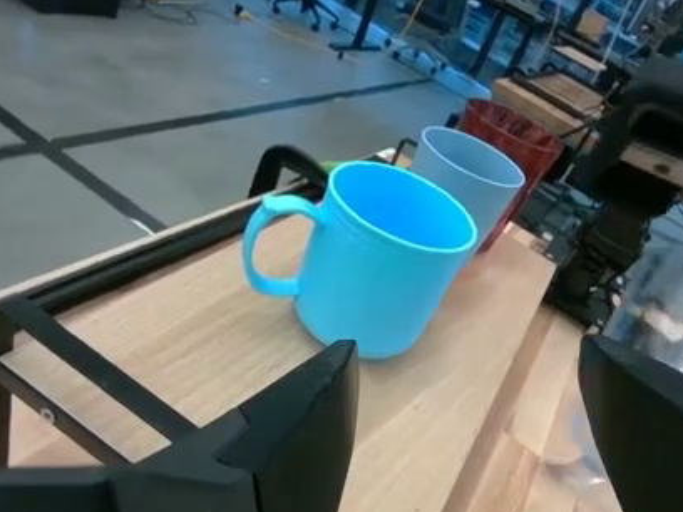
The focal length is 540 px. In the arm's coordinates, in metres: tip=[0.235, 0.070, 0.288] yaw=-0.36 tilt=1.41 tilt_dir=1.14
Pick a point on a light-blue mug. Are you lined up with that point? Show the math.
Light-blue mug: pixel (380, 261)
Spot straight below the gripper: below the image
Offset right in the image ≈ 0.000 m
Offset up in the image ≈ 0.151 m
Image right, in the arm's axes = (cos(yaw), sin(yaw)) = (cos(-0.36), sin(-0.36)) = (0.936, -0.352)
Image up, in the arm's axes = (-sin(yaw), cos(yaw)) = (0.352, 0.936)
Move = offset right × image right + offset up × image up = 0.000 × (0.936, -0.352) + 0.151 × (0.352, 0.936) = (0.053, 0.141) m
Target = tip + move = (0.235, 0.070) + (0.053, 0.141) = (0.288, 0.211) m
Length of the move = √(0.053² + 0.141²) = 0.151 m
Lined up (within 0.02 m)? 0.151 ≥ 0.02, so no
